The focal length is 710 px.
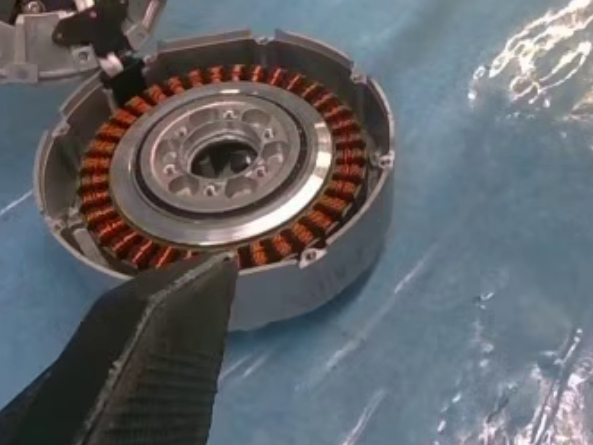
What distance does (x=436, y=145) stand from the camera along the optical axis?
0.740 ft

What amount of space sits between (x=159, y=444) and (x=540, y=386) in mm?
122

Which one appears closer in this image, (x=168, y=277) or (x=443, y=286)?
(x=168, y=277)

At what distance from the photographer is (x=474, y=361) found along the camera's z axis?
179mm

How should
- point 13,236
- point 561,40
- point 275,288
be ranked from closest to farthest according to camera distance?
point 275,288
point 13,236
point 561,40

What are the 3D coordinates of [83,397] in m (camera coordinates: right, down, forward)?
(-0.020, 0.016, 0.069)

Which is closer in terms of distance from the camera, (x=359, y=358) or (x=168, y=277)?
(x=168, y=277)

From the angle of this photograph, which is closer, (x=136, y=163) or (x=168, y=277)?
(x=168, y=277)

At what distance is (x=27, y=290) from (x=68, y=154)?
0.04 metres

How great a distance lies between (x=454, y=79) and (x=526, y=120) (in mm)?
31

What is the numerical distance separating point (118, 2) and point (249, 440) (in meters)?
0.12

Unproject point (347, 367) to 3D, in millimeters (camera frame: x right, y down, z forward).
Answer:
(13, 37, 181)

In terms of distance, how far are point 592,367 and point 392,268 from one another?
2.37 inches

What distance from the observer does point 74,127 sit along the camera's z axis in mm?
200

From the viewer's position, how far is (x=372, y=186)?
7.37 inches

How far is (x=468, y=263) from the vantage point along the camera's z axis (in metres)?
0.20

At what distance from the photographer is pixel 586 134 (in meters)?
0.22

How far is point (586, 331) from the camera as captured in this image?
0.591 feet

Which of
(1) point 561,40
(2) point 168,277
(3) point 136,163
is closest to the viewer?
(2) point 168,277

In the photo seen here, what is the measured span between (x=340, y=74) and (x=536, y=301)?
85 mm

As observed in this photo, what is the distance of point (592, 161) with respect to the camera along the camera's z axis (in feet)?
0.71

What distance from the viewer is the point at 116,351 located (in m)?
0.07

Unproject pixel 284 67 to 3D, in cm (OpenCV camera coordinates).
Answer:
(-0.3, -4.6, 21.1)
